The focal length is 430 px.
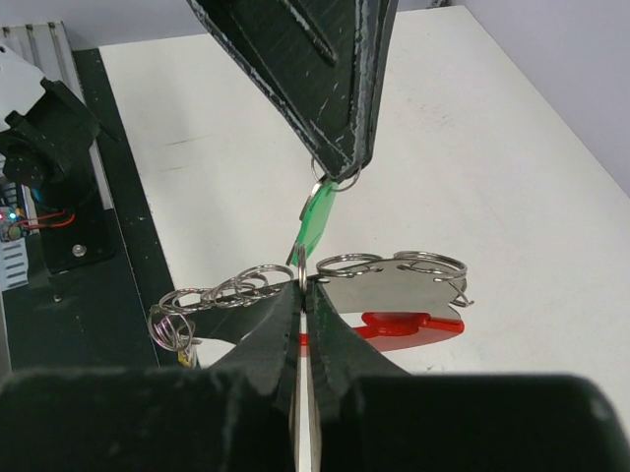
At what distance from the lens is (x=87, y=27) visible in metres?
0.653

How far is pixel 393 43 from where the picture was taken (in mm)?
764

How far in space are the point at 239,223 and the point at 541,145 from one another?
1.722 feet

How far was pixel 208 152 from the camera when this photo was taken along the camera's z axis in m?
0.565

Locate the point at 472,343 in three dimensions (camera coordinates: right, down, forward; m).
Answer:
(0.186, 0.127, 0.502)

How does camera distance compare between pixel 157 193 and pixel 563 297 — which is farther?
pixel 563 297

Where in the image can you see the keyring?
(348, 259)

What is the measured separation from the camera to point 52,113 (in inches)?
15.74

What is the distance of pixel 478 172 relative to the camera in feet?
2.126

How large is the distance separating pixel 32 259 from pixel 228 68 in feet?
1.268

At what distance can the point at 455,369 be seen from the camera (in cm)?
48.1

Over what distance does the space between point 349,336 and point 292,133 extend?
0.545m

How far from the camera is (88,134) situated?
0.411 meters

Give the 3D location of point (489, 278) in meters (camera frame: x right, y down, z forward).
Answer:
(0.227, 0.056, 0.554)

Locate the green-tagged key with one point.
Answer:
[318,217]

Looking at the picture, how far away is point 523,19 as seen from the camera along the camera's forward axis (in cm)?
77.6

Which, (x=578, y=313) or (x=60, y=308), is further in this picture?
(x=578, y=313)

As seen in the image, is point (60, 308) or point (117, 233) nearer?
point (60, 308)

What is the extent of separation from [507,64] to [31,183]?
0.801 m
